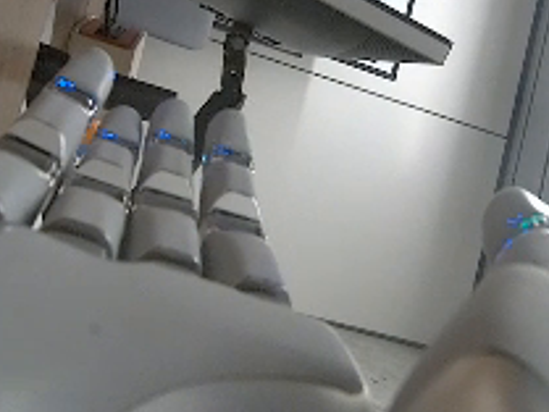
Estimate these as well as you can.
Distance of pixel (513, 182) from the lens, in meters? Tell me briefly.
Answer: Roughly 2.39 meters from the viewpoint.
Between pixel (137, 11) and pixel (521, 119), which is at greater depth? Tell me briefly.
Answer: That would be pixel (521, 119).
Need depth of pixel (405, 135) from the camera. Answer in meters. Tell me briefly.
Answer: Approximately 2.40 meters.
